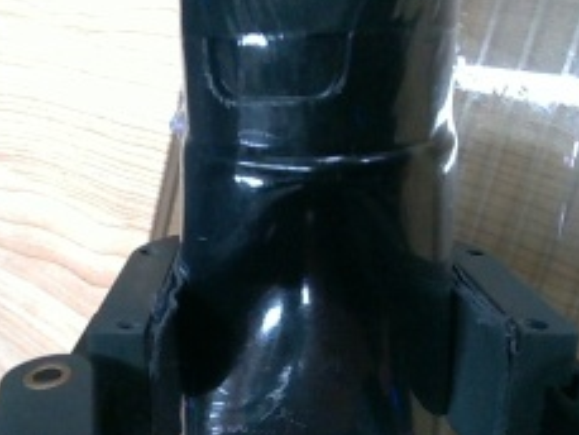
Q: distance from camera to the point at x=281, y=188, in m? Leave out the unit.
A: 0.073
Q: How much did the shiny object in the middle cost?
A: I can't tell its price from the photo.
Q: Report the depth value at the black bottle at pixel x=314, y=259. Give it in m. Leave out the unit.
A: 0.074
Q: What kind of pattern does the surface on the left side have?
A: Wood grain
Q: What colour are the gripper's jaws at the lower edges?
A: Black or dark grey
